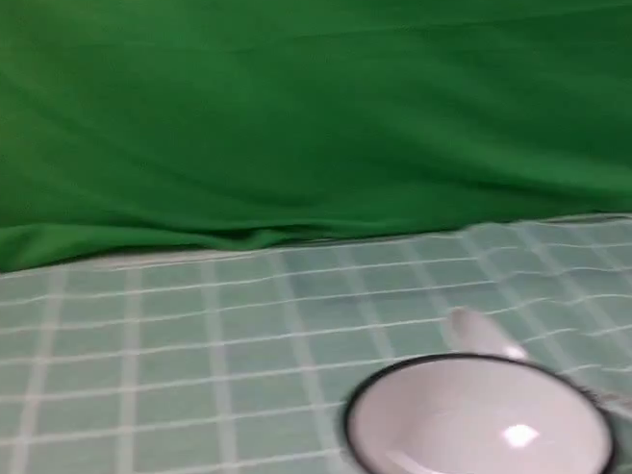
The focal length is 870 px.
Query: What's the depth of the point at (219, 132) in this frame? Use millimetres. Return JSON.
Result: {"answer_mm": 637}
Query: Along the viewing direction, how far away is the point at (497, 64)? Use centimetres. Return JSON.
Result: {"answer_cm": 65.0}
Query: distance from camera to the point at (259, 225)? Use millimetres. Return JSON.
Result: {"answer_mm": 664}
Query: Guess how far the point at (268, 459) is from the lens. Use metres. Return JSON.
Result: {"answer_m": 0.429}
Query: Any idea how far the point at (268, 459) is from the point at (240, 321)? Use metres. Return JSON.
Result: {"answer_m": 0.140}
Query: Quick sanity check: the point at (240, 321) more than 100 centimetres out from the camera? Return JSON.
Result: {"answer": false}
